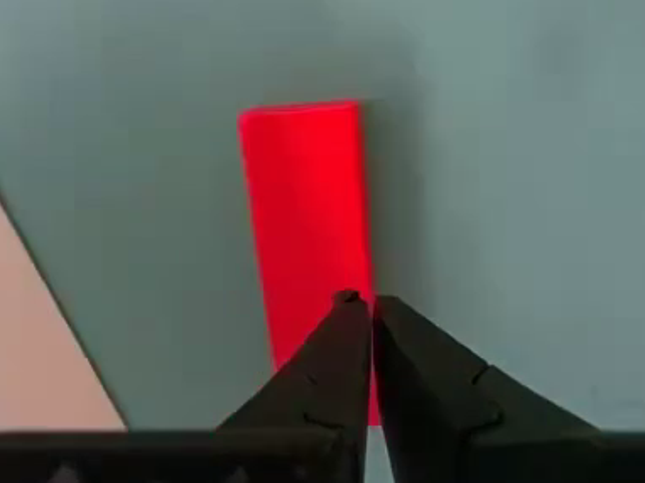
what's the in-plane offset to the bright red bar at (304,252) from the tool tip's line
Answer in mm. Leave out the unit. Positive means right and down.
[-14, -6]
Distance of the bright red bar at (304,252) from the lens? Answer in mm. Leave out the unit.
126
